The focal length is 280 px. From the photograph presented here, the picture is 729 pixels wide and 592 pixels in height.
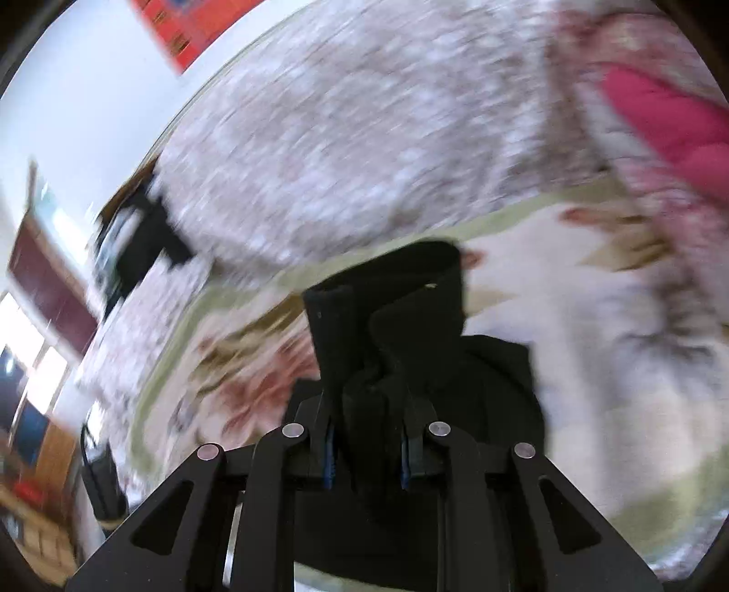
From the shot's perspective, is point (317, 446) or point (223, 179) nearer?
point (317, 446)

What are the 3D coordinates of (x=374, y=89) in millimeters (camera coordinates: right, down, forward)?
(18, -340, 345)

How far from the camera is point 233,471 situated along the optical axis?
0.212 ft

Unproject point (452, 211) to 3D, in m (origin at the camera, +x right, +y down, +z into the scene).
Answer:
(0.152, -0.161, 0.442)

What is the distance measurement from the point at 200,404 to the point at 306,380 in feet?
0.730

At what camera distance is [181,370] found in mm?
470

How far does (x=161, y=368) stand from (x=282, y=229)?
0.379m

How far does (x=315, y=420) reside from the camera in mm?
85

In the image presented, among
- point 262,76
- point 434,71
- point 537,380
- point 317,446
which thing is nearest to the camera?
point 317,446

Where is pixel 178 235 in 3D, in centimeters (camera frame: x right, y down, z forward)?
(-46.2, -17.6, 57.8)

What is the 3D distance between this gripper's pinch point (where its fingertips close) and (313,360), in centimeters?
23.9

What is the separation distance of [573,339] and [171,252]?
78.1cm

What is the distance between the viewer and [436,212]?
0.448m

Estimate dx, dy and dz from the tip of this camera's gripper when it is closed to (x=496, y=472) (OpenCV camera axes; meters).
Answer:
(0.036, 0.010, -0.067)

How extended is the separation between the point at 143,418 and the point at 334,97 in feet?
2.209

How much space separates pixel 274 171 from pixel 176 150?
0.320 meters

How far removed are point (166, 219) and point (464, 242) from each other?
689mm

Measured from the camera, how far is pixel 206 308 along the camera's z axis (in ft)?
1.839

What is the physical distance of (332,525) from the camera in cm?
18.5

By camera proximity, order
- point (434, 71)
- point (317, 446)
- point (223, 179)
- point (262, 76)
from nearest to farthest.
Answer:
1. point (317, 446)
2. point (434, 71)
3. point (262, 76)
4. point (223, 179)

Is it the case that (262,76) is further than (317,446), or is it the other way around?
(262,76)

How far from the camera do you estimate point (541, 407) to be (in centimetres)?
18.1

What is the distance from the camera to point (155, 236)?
1.823ft

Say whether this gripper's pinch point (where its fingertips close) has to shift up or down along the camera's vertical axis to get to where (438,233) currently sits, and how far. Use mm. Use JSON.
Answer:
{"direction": "up", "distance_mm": 150}

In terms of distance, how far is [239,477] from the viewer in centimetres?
6.4

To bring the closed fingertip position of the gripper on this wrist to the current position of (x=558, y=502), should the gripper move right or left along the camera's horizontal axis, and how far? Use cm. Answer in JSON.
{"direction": "right", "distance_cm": 4.9}

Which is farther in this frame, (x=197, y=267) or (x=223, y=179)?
(x=197, y=267)
